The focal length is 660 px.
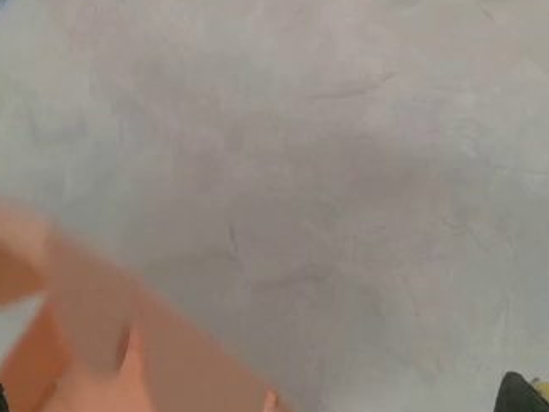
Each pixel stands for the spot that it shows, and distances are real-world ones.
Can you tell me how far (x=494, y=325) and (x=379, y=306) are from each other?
5.3 cm

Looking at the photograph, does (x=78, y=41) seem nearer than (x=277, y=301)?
No

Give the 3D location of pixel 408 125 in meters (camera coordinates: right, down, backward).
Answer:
(0.076, -0.046, -0.377)

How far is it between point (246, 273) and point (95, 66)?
0.292 m

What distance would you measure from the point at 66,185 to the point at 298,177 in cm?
19.0

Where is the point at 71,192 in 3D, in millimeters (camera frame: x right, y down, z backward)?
(-147, -10, -472)

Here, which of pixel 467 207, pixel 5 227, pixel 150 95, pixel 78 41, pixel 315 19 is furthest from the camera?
pixel 78 41

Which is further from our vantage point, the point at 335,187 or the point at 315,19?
the point at 315,19

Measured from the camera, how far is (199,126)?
0.455 m

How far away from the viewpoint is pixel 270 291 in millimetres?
350

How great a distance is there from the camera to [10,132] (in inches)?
22.04

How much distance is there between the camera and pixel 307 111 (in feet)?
1.370

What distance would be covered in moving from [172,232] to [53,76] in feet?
0.863

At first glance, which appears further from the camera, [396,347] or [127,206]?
[127,206]

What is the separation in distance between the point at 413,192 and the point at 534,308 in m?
0.087

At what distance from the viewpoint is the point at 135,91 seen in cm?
51.5

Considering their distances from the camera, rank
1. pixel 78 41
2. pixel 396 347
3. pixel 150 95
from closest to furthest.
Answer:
pixel 396 347 → pixel 150 95 → pixel 78 41

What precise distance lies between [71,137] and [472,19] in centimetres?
30.9

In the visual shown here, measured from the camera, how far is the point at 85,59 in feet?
1.901

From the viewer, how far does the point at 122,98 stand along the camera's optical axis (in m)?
0.516

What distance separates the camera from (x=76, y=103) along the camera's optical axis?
0.542 meters

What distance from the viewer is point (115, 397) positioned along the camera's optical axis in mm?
351

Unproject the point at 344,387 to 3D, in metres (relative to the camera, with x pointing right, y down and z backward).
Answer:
(0.031, 0.081, -0.303)
